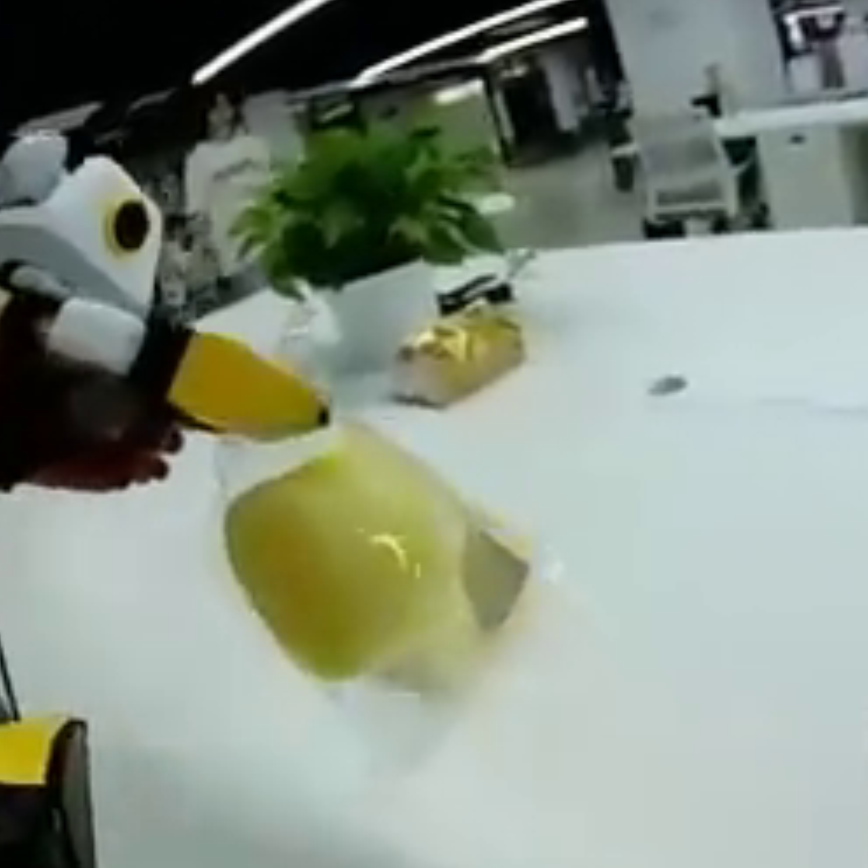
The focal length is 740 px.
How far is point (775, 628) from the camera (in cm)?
35.3
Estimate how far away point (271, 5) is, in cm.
500.9
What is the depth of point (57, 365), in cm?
24.2
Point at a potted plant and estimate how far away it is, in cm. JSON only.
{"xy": [355, 225], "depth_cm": 89.6}
